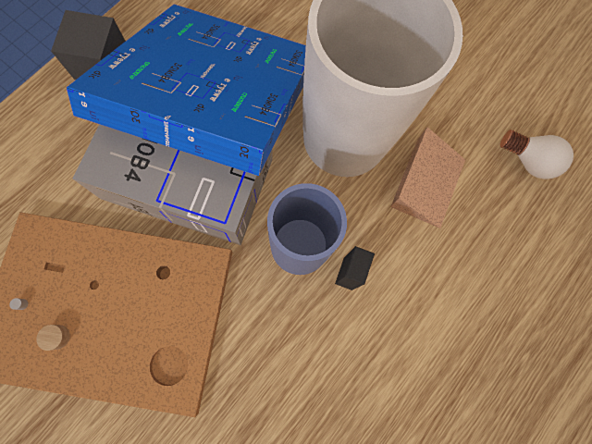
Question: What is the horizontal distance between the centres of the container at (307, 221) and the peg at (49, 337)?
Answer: 0.194 m

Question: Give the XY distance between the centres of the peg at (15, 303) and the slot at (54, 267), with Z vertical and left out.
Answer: 0.034 m

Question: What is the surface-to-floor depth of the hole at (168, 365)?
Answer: 0.006 m

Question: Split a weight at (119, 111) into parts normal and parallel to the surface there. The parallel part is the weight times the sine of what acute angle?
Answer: 62 degrees

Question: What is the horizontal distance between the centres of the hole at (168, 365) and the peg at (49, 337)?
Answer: 0.085 m

